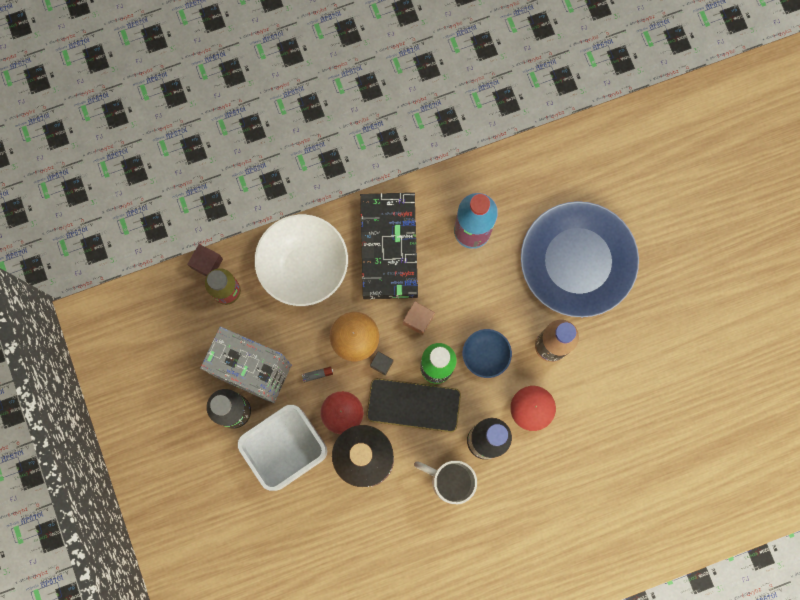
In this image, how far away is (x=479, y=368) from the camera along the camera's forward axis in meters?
1.850

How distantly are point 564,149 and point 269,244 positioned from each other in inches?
20.68

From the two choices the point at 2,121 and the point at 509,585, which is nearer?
the point at 509,585

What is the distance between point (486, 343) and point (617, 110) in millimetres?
463

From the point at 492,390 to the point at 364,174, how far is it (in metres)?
1.133

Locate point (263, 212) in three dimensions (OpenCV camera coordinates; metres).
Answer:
(-0.344, -0.221, 2.836)

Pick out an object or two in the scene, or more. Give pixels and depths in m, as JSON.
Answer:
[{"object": "battery", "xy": [317, 374], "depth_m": 1.839}, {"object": "mug", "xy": [452, 481], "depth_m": 1.821}]

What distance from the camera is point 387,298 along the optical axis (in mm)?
1869

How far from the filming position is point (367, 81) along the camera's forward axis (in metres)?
2.893

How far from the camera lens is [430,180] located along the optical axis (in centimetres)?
190.7

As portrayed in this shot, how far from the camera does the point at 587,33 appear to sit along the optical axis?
9.563ft

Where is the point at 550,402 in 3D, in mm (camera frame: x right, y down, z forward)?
(239, 163, 1788)

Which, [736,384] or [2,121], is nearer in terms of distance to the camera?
[736,384]

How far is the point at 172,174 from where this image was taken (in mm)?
2852

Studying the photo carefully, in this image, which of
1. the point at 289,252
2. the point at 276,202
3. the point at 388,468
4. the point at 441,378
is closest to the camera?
the point at 388,468

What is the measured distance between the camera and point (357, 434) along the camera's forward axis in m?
1.580

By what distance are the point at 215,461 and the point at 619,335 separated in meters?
0.695

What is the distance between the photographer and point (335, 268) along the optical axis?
186.4 centimetres
